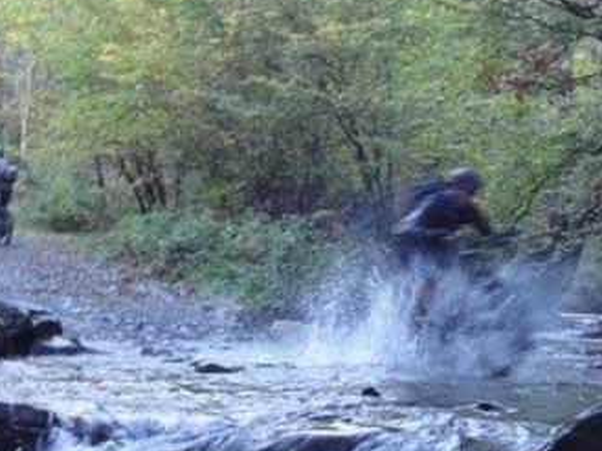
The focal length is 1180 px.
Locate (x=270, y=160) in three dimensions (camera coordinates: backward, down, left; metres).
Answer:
(-23.56, -1.28, 0.58)

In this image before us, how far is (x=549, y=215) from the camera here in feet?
40.0

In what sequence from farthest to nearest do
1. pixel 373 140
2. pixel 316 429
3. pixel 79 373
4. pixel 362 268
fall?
1. pixel 373 140
2. pixel 362 268
3. pixel 79 373
4. pixel 316 429

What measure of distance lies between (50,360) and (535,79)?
18.8 feet

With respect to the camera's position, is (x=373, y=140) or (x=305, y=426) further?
(x=373, y=140)

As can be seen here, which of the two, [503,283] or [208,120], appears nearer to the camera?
[503,283]

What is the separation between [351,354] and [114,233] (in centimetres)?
1186

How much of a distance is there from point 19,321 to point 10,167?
1084 centimetres

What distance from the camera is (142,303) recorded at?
18549 mm

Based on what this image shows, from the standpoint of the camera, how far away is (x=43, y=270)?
20.9 m

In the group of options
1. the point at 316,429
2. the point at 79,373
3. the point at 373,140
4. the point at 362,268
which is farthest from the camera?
the point at 373,140

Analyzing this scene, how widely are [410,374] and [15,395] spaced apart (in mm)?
3908

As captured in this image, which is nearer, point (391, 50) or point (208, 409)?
point (208, 409)

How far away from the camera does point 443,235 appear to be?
458 inches

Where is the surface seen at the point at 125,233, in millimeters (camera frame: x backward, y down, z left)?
(-24181, 174, 3469)

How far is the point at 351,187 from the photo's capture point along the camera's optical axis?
2268cm

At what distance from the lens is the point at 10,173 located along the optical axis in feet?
76.6

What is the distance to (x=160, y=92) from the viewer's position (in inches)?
935

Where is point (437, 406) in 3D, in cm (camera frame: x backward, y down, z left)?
(-919, 142, -107)

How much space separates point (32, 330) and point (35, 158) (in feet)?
70.9

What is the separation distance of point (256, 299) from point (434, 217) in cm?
780

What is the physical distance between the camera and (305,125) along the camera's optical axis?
73.6 feet

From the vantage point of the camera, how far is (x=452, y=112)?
15.8m
